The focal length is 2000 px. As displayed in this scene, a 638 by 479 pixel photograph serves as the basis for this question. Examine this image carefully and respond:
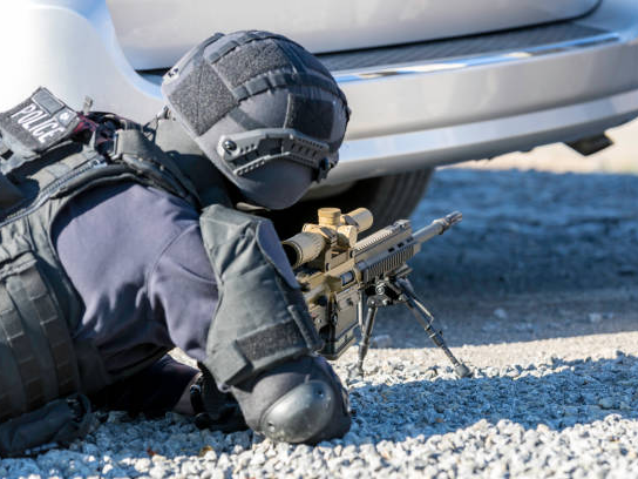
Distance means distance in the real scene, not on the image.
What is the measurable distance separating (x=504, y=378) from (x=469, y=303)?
9.95ft

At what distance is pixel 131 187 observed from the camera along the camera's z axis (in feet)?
14.5

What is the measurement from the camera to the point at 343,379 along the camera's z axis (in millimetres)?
5973

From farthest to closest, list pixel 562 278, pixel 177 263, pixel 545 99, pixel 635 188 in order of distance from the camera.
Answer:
pixel 635 188 > pixel 562 278 > pixel 545 99 > pixel 177 263

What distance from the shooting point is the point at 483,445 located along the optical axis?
4620 mm

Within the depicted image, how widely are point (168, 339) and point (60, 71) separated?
141cm

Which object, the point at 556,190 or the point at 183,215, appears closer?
the point at 183,215

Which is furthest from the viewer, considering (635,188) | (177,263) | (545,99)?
(635,188)

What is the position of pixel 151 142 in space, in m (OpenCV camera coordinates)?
(-0.38, -0.22, 4.59)

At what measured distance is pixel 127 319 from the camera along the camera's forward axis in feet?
14.2

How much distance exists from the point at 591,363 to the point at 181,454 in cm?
195

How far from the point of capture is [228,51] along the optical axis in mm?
4649

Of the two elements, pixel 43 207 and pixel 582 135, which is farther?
pixel 582 135

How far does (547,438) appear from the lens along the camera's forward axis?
464 centimetres

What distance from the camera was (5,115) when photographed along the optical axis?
488cm

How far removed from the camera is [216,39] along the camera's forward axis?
4.81 metres

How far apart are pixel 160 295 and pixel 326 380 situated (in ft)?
1.42

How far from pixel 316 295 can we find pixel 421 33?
6.75 feet

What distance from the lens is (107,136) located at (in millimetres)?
4743

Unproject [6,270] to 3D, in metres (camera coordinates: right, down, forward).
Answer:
(-0.68, 0.07, 4.36)

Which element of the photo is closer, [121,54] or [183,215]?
[183,215]

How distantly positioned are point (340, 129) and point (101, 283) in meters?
0.86

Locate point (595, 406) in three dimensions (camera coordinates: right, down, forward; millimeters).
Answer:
(714, 432, 5174)
